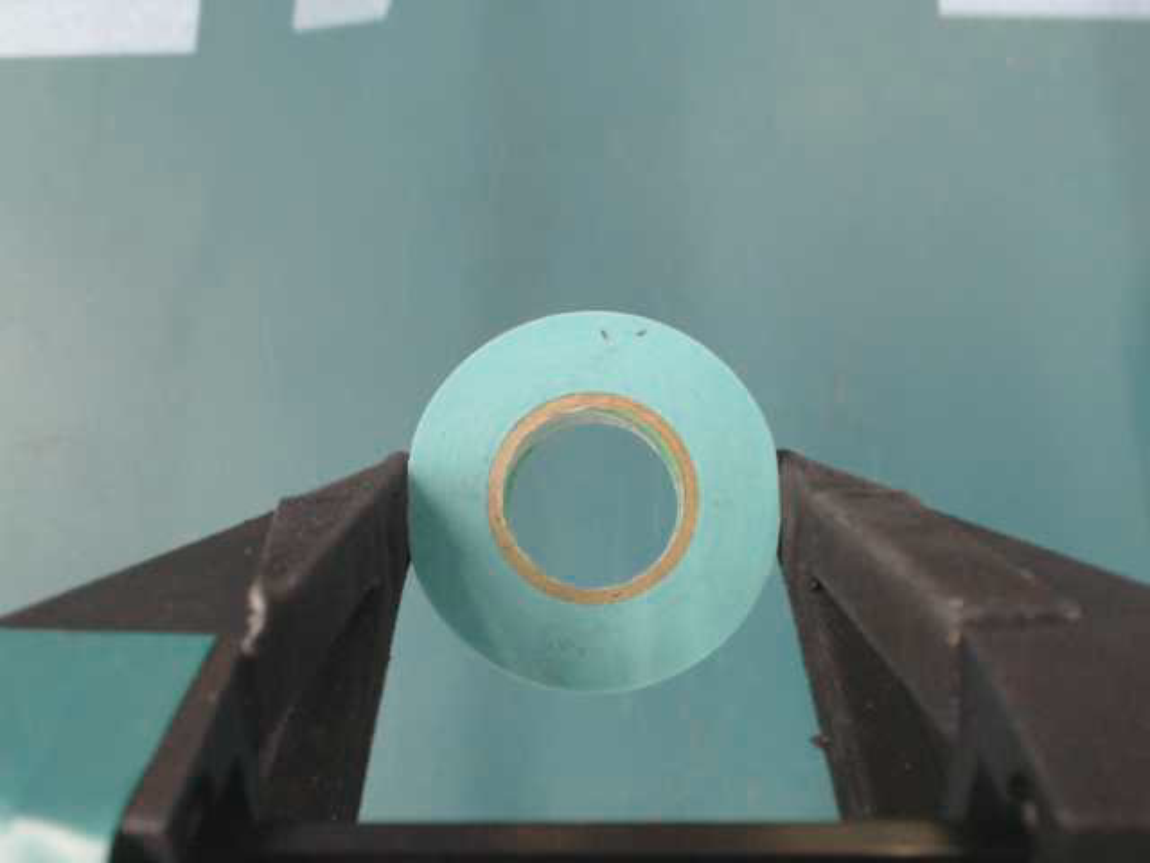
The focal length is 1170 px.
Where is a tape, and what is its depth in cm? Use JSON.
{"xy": [629, 373], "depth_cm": 16.5}
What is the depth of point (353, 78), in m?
0.300
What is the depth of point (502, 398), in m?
0.164
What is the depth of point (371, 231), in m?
0.290
